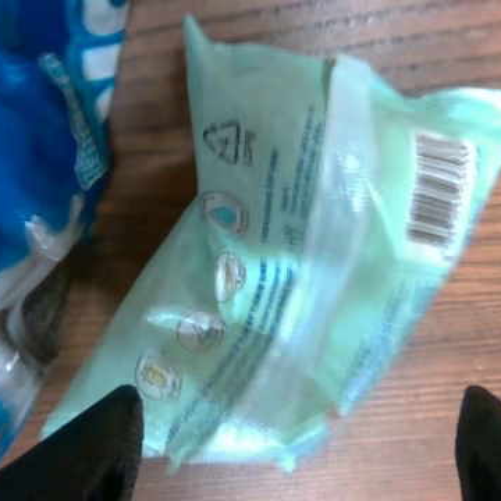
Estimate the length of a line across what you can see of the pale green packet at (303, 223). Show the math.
True size ≈ 10.8 cm
Edge pixels: (221, 461), (359, 61)
Size in the image = √((359 − 221)² + (461 − 61)²) = 423 px
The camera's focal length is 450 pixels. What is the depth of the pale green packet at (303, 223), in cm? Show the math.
Distance from the camera = focal length × true size ÷ size in the image = 450 × 10.8 ÷ 423 = 11.5 cm
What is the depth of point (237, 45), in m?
0.123
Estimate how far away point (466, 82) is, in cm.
13.1
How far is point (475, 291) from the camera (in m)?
0.153
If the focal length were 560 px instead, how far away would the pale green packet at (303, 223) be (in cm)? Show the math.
Distance from the camera = focal length × true size ÷ size in the image = 560 × 10.8 ÷ 423 = 14.3 cm
